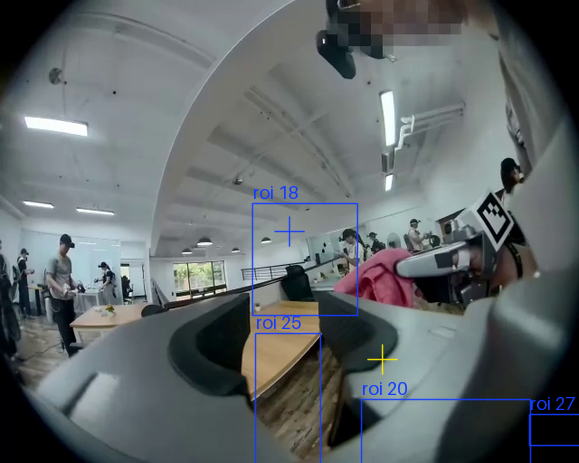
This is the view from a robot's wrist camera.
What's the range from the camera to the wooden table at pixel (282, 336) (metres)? 0.77 m.
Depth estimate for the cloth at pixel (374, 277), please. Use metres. 0.17 m.
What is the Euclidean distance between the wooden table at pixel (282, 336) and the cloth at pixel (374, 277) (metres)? 0.90 m.
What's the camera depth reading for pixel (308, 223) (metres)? 6.44 m.
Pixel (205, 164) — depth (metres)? 2.87 m.
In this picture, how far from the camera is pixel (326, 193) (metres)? 5.72 m.
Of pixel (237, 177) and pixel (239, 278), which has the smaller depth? Pixel (237, 177).
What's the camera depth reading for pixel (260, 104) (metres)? 1.56 m.
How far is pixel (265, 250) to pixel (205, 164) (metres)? 5.05 m.
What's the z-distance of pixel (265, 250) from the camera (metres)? 7.06 m.
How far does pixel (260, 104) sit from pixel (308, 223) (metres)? 5.31 m.
